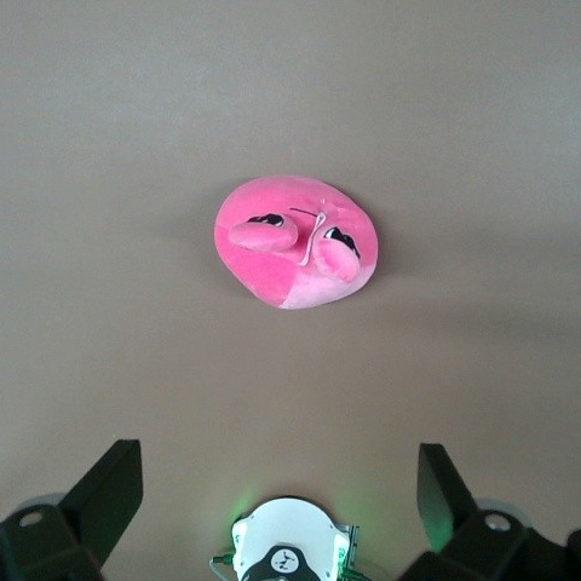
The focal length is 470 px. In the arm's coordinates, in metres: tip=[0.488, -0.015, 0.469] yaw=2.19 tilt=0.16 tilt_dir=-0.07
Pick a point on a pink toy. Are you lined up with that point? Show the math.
Pink toy: at (294, 239)
Going straight down, the gripper lands at: (333, 286)
Error right in the image ≈ -0.033 m
Error up in the image ≈ 0.054 m
Image right, in the arm's axes = (cos(yaw), sin(yaw)) = (cos(2.19), sin(2.19)) = (-0.580, 0.814)
Image up, in the arm's axes = (-sin(yaw), cos(yaw)) = (-0.814, -0.580)
Move = error right × image right + error up × image up = -0.033 × (-0.580, 0.814) + 0.054 × (-0.814, -0.580) = (-0.025, -0.058) m
Target = tip + move = (0.488, -0.015) + (-0.025, -0.058) = (0.463, -0.073) m
Distance to move = √((-0.025)² + (-0.058)²) = 0.063 m
Lined up (within 0.02 m)? 0.063 ≥ 0.02, so no
